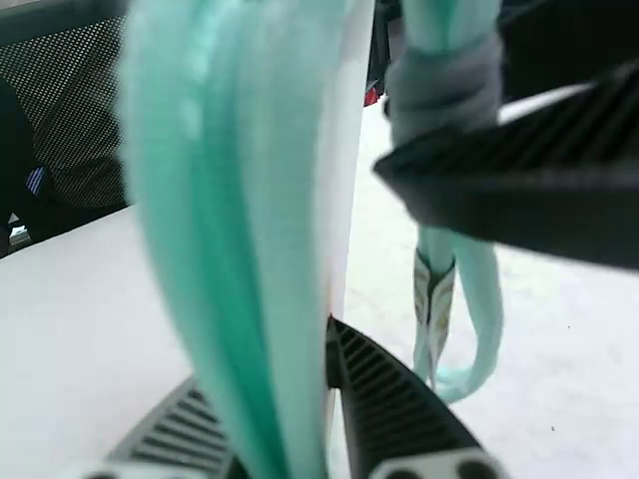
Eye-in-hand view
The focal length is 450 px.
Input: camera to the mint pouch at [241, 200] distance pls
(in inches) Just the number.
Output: 3.0
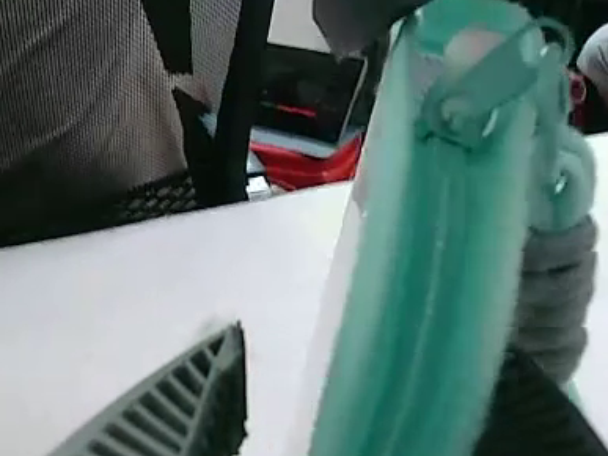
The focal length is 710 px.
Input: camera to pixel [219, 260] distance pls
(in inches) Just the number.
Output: 16.6
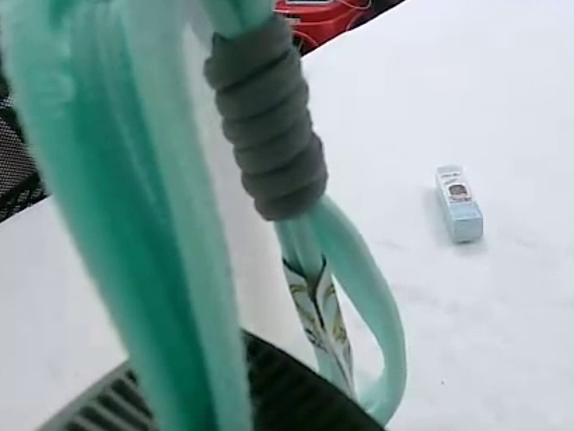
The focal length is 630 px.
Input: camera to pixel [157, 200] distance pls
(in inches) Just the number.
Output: 3.4
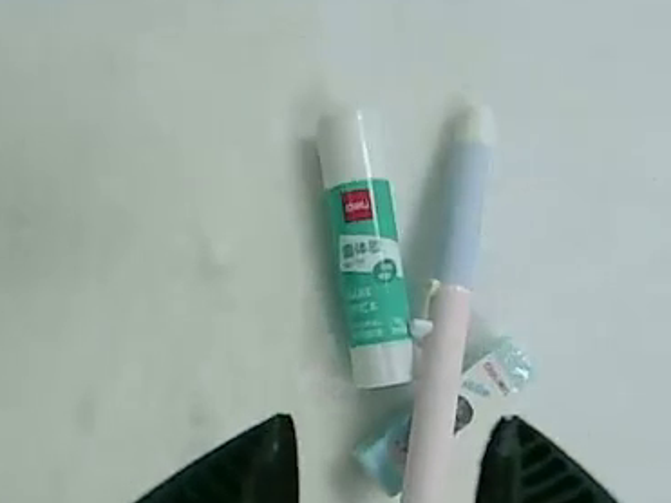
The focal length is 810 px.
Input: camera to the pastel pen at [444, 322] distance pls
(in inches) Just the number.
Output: 10.0
